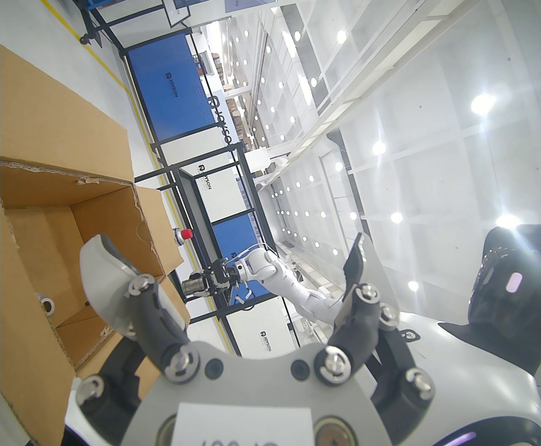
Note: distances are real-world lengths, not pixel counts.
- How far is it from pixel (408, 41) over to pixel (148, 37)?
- 392.5 cm.
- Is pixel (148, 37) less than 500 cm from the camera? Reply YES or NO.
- YES.
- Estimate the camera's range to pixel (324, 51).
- 374.0 cm.
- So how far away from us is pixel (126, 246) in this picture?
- 47.0 cm.
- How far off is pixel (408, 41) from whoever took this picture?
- 276.8 cm.
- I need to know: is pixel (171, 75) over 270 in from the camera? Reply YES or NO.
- NO.
